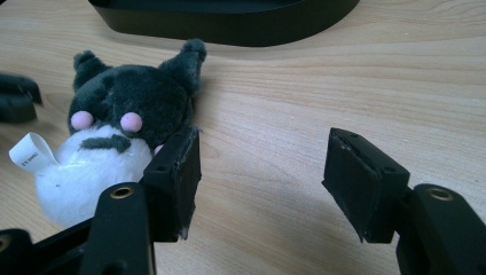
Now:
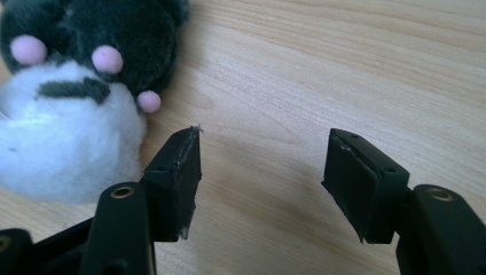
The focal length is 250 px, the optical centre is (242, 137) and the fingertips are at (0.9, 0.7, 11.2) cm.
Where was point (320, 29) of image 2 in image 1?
[311, 84]
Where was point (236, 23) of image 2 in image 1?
[241, 88]
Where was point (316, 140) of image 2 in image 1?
[311, 179]
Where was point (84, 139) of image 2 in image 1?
[105, 177]
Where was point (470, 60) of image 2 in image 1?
[462, 93]
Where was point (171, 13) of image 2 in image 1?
[184, 86]
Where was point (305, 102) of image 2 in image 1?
[299, 146]
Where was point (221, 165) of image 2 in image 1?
[223, 206]
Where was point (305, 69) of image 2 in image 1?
[299, 118]
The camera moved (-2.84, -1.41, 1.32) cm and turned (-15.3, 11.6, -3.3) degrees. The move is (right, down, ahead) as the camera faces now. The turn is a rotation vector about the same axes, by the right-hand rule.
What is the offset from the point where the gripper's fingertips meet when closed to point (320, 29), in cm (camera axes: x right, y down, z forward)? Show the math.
Match in image 1: (311, 84)
Lens distortion: small
Without the rotation = (311, 84) rotated by (15.3, -11.6, 3.3) degrees = (268, 15)
Shift in x = 268 − 320 = -52 px
Pixels from centre = 268 − 242 = 26 px
Depth = (focal length × move right − pixels from centre × move ahead) / shift = (250 × (-2.84) − 26 × 1.32) / (-52) = (-710 − 34.32) / (-52) = -744.32 / (-52) = 14.3 cm
Right of the camera = (x − centre x) × depth / focal length = (320 − 242) × 14.3 / 250 = 4.5 cm
Down from the camera = (y − centre y) × depth / focal length = (29 − 137) × 14.3 / 250 = -6.2 cm
Offset = (right, down, depth) − fingertips = (4.5, -6.2, 14.3) − (0.9, 0.7, 11.2) = (3.6, -6.9, 3.1) cm
Between the fingers? no
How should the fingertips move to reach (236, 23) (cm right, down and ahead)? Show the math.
Match in image 1: (241, 88)
Lens distortion: small
Without the rotation = (241, 88) rotated by (15.3, -11.6, 3.3) degrees = (192, 9)
Shift in x = 192 − 236 = -44 px
Pixels from centre = 192 − 242 = -50 px
Depth = (focal length × move right − pixels from centre × move ahead) / shift = (250 × (-2.84) − (-50) × 1.32) / (-44) = (-710 − (-66)) / (-44) = -644 / (-44) = 14.6 cm
Right of the camera = (x − centre x) × depth / focal length = (236 − 242) × 14.6 / 250 = -0.4 cm
Down from the camera = (y − centre y) × depth / focal length = (23 − 137) × 14.6 / 250 = -6.7 cm
Offset = (right, down, depth) − fingertips = (-0.4, -6.7, 14.6) − (0.9, 0.7, 11.2) = (-1.3, -7.4, 3.4) cm
Between the fingers? no
